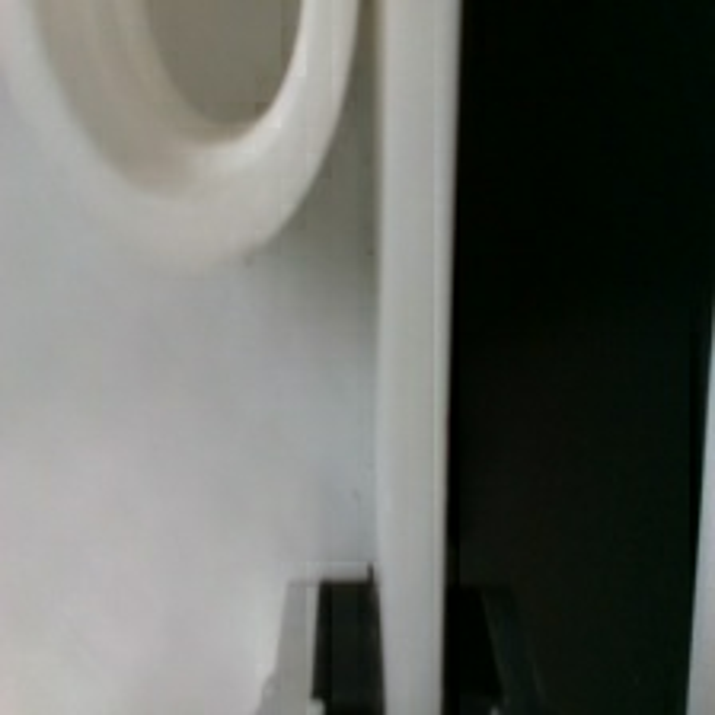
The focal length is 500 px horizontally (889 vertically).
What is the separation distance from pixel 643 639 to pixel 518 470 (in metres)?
0.036

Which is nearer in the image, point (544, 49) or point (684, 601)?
point (544, 49)

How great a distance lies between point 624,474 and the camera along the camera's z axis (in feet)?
0.315

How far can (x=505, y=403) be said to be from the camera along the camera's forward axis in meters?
0.092

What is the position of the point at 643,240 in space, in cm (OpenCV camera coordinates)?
(4.8, -1.1, 8.7)

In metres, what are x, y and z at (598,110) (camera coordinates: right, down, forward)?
(0.039, -0.022, 0.083)

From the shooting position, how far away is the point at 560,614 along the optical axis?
102 mm

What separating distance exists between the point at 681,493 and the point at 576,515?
0.068ft

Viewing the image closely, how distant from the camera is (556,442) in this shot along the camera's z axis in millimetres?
94

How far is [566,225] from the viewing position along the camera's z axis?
86 millimetres

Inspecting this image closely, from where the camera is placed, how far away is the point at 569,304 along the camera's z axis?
8.9 cm

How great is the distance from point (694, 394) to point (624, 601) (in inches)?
1.05

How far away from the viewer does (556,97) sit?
0.270 feet

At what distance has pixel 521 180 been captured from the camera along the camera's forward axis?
8.4 centimetres

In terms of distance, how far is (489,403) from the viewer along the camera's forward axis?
9.3 centimetres

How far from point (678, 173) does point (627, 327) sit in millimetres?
16

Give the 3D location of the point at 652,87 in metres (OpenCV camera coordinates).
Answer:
(0.047, -0.024, 0.083)
